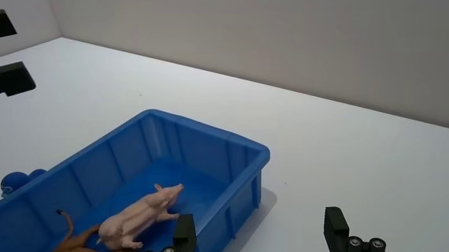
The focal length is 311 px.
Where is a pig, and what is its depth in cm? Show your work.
Position in the image: (138, 215)
Endpoints: (105, 245), (178, 196)
Span in the image = √((178 - 105)² + (245 - 196)²) = 88 px
Real span ≈ 8.2 cm
Depth = focal length × real span / span in the image = 311 × 8.2 / 88 = 29.0 cm
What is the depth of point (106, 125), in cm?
49.6
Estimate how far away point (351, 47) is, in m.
0.470
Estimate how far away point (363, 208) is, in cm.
34.1
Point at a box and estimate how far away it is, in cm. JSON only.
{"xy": [214, 135], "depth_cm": 34.3}
